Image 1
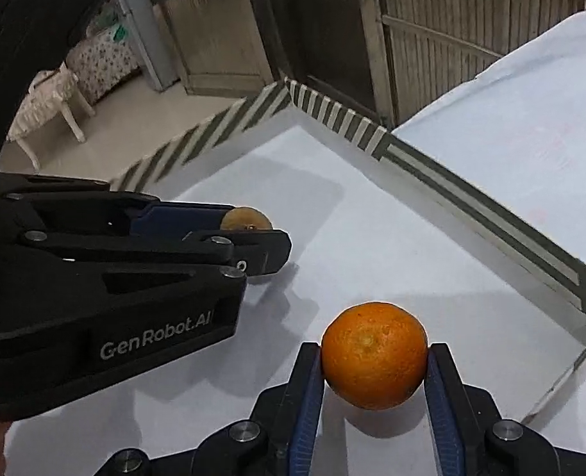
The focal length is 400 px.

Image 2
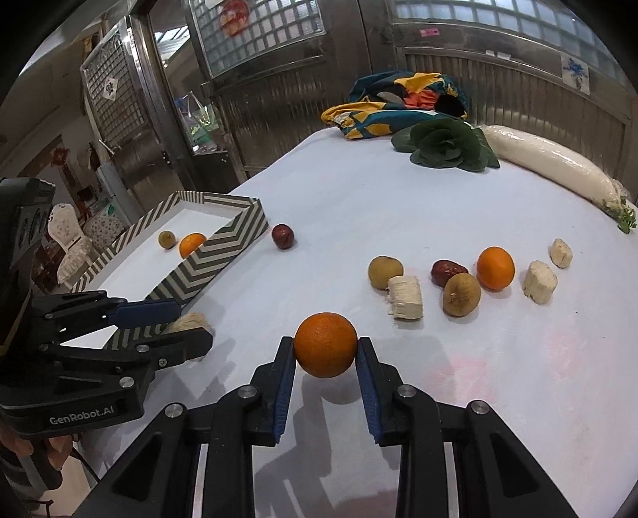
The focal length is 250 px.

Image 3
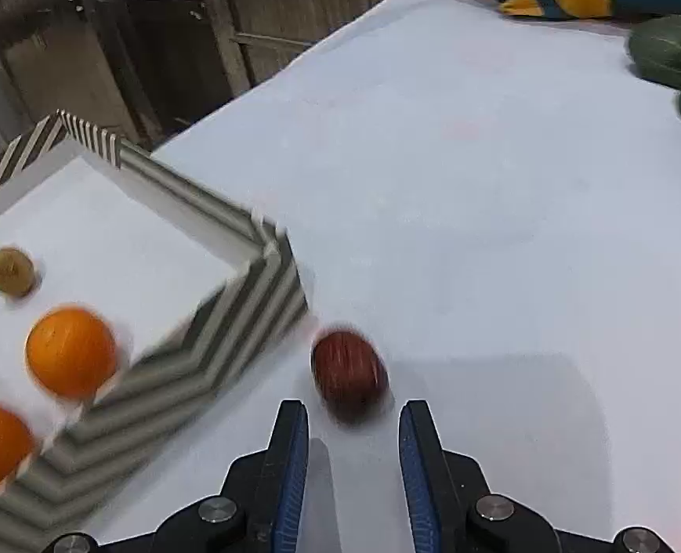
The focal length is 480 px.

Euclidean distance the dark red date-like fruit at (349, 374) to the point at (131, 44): 189 cm
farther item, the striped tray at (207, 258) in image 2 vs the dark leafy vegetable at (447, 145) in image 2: The dark leafy vegetable
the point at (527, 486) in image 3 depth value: 11 cm
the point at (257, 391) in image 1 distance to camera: 15 cm
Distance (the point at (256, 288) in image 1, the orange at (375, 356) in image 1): 9 cm
